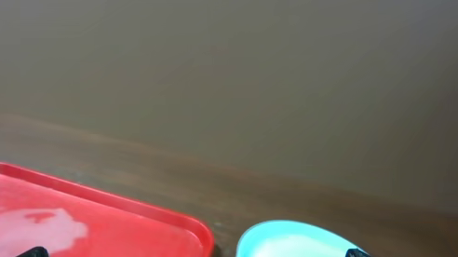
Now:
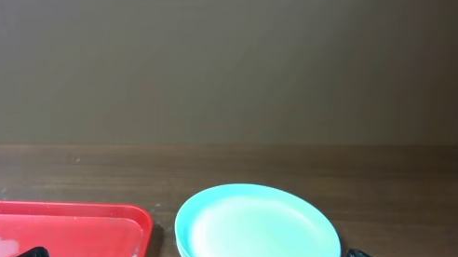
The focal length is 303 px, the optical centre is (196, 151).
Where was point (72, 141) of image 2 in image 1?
[143, 141]
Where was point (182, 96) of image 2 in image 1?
[259, 122]
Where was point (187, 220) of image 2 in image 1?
[248, 248]
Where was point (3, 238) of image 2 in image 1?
[75, 219]
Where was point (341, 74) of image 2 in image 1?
[434, 134]
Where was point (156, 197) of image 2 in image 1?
[217, 216]
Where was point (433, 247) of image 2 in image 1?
out of view
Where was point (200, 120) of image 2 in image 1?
[271, 149]
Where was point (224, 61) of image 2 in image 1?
[310, 97]
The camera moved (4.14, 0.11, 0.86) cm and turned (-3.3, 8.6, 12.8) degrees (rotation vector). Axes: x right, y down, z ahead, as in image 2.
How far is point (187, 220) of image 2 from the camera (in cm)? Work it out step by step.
Match in image 1: (248, 248)
Lens distortion: small
Without the rotation = (248, 248) rotated by (3.3, -8.6, -12.8) degrees = (219, 219)
Shift in x = 219 - 187 = 32 px
Pixels from centre = 219 - 196 = 23 px
Depth = (focal length × move right - pixels from centre × move ahead) / shift = (303 × 4.14 - 23 × 0.86) / 32 = (1254.42 - 19.78) / 32 = 1234.64 / 32 = 38.6 cm
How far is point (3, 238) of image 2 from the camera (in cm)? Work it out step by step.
Match in image 1: (75, 219)
Lens distortion: small
Without the rotation = (75, 219) rotated by (3.3, -8.6, -12.8) degrees = (39, 237)
Shift in x = 39 - 3 = 36 px
Pixels from centre = 39 - 196 = -157 px
Depth = (focal length × move right - pixels from centre × move ahead) / shift = (303 × 4.14 - (-157) × 0.86) / 36 = (1254.42 - (-135.02)) / 36 = 1389.44 / 36 = 38.6 cm
